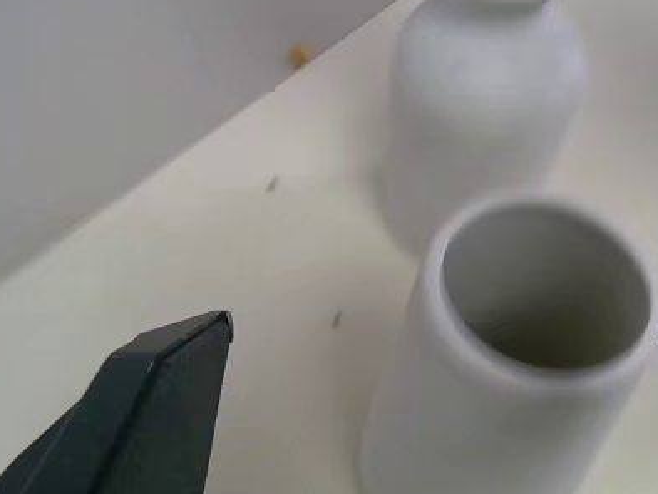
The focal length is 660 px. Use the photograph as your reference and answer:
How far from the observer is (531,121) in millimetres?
249

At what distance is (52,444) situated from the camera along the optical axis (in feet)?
0.219

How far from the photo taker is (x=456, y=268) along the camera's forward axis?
0.580ft

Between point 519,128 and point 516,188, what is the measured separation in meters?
0.035

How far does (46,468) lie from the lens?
64 mm

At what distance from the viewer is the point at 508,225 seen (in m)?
0.177

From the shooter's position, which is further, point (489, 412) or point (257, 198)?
point (257, 198)

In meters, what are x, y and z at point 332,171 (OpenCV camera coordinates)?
(0.002, -0.040, 0.353)

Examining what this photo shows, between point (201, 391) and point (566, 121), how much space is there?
0.214 m

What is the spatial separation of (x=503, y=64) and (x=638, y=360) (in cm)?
13.1

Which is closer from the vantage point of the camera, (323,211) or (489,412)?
(489,412)

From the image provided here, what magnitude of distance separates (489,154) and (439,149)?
0.067 ft

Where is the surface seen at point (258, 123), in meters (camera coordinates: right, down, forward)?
(-0.038, -0.068, 0.375)

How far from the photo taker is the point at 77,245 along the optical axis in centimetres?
33.1

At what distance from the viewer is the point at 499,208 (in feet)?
0.566

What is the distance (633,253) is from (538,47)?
10.6cm

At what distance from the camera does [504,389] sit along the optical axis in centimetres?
15.0

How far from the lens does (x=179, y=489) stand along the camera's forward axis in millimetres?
78

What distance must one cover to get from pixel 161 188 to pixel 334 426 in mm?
158

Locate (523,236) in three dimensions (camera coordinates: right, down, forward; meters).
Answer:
(0.054, -0.003, 0.179)
